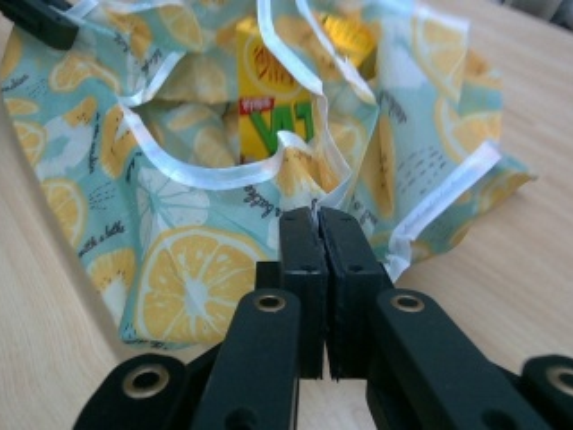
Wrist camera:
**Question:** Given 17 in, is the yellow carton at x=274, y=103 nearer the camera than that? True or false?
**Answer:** True

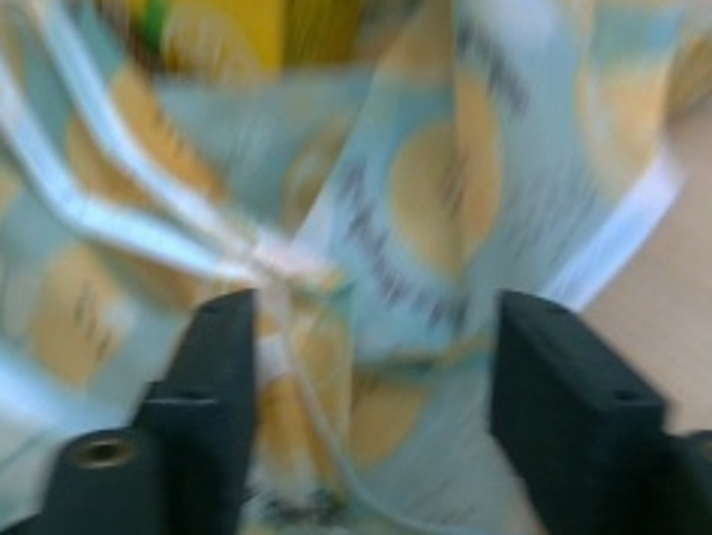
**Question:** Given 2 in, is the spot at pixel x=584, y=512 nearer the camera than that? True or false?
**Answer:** False

